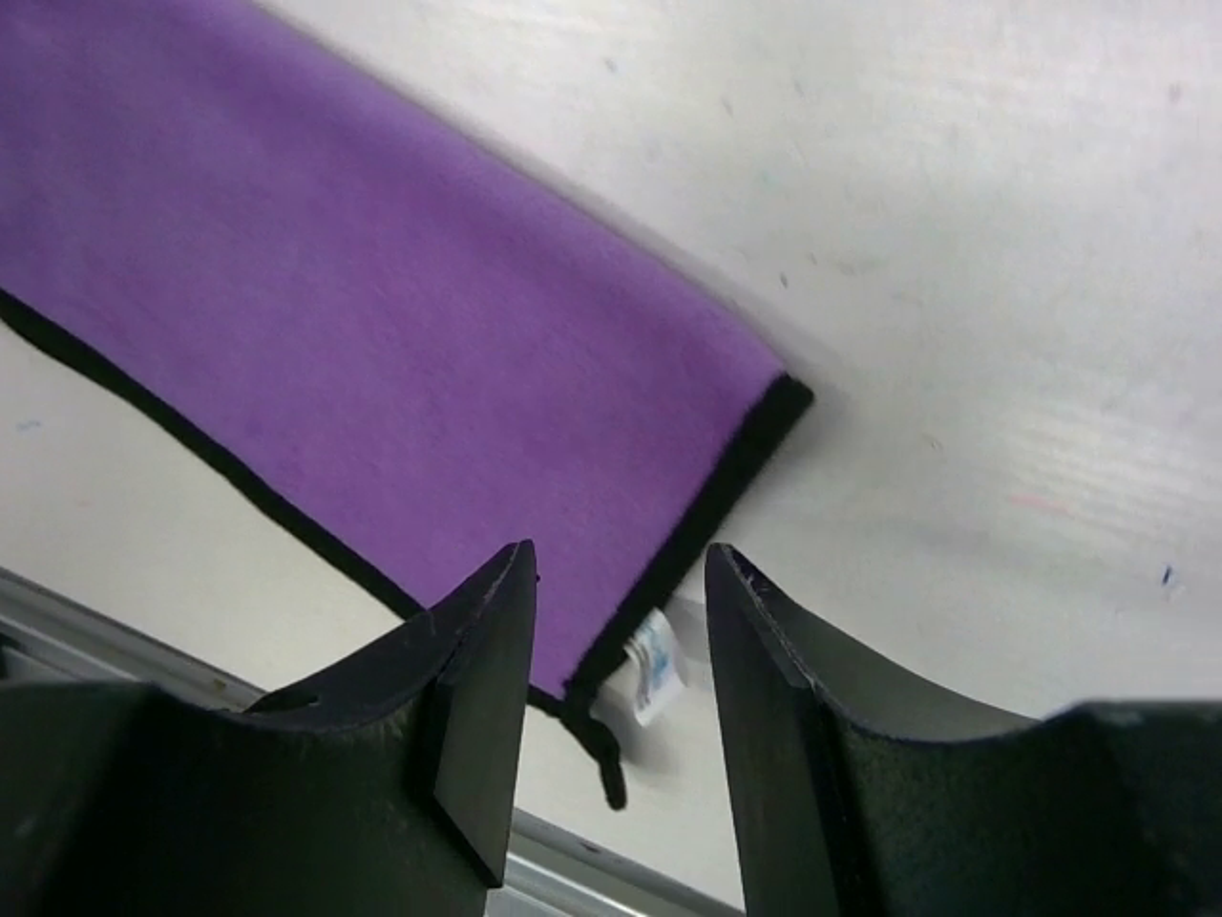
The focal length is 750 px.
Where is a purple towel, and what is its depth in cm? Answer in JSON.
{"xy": [430, 363], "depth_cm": 22.4}
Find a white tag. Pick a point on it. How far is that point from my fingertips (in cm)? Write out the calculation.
Where the fingertips would meet: at (619, 561), depth ≈ 14.9 cm
White tag: at (655, 648), depth ≈ 21.9 cm
Forward = object depth - fingertip depth = 21.9 - 14.9 = 7.0 cm
Right of the fingertips ≈ 1.0 cm
Down from the fingertips ≈ 3.4 cm
Straight-line distance = √(forward² + right² + down²) = √(7.0² + 1.0² + 3.4²) = 7.8 cm
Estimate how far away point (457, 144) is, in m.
0.199
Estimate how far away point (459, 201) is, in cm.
20.4
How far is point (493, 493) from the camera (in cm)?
23.1
